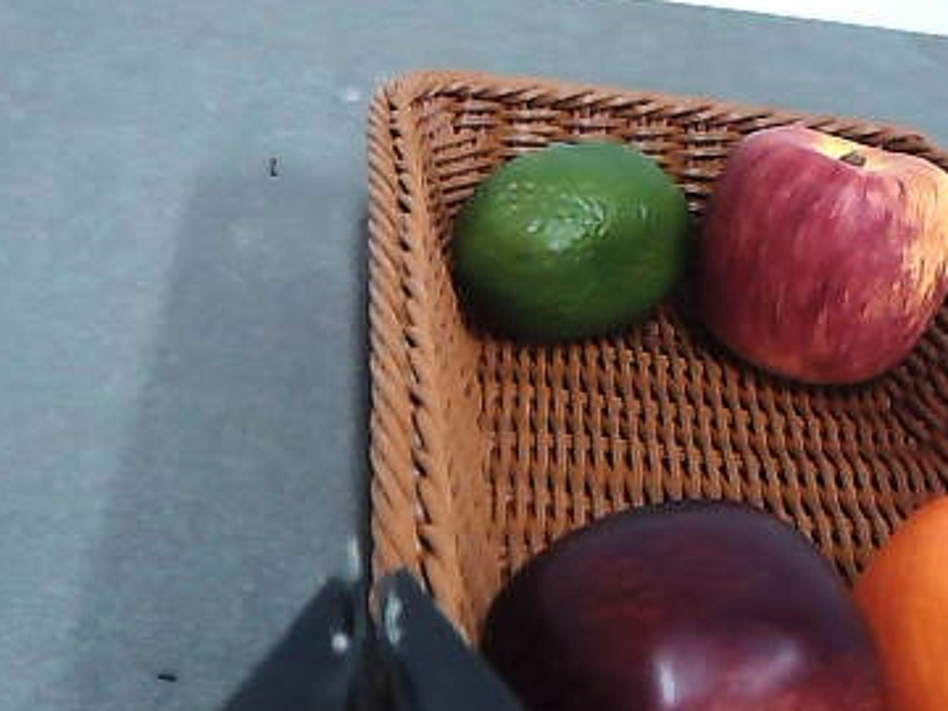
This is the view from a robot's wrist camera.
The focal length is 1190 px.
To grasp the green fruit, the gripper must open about 0.070 metres.
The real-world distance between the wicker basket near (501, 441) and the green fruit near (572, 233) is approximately 0.062 metres.
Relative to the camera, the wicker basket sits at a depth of 0.325 metres.
